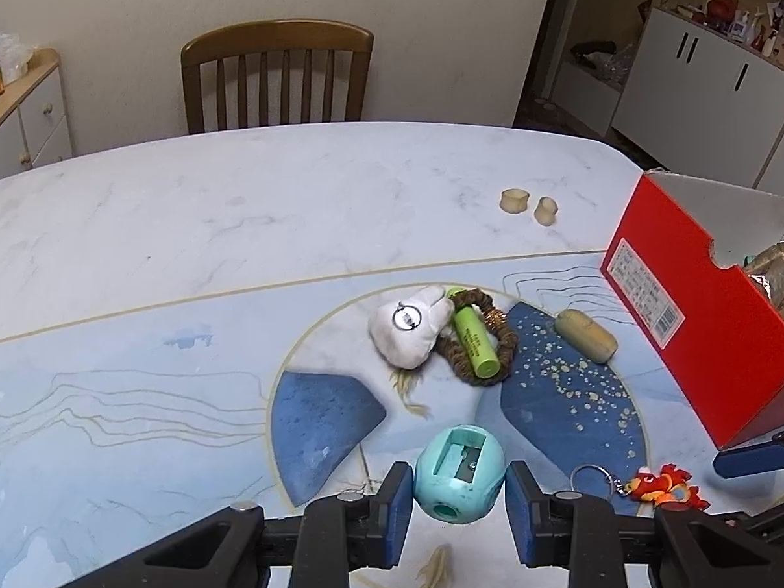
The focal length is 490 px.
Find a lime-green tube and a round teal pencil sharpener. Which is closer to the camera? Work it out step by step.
Lime-green tube: pixel (468, 325), depth ≈ 33.1 cm
Round teal pencil sharpener: pixel (461, 468), depth ≈ 14.9 cm
Depths: 14.9 < 33.1
Closer to the camera: round teal pencil sharpener
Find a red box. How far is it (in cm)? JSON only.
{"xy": [685, 237], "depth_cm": 33.8}
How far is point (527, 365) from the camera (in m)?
0.347
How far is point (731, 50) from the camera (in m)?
1.664
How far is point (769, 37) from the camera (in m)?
1.623
